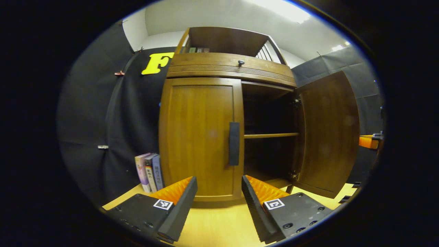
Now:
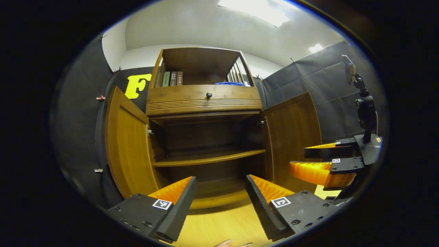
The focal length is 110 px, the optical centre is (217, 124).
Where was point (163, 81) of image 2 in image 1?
[188, 52]
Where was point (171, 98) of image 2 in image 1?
[198, 62]
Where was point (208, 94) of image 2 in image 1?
[239, 61]
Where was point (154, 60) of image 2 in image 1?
[177, 41]
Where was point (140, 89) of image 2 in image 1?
[162, 65]
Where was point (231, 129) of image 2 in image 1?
[257, 111]
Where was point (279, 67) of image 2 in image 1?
[304, 61]
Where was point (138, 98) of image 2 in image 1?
[159, 73]
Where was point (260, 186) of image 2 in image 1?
on the gripper
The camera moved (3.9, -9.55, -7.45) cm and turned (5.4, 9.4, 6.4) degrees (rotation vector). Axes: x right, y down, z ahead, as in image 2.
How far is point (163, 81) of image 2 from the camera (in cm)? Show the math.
Same point in image 1: (188, 52)
Lens distortion: too large to triangulate
Depth by eye ≈ 68.9 cm
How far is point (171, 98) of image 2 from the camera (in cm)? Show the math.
Same point in image 1: (198, 62)
Lens distortion: too large to triangulate
Depth by eye ≈ 43.7 cm
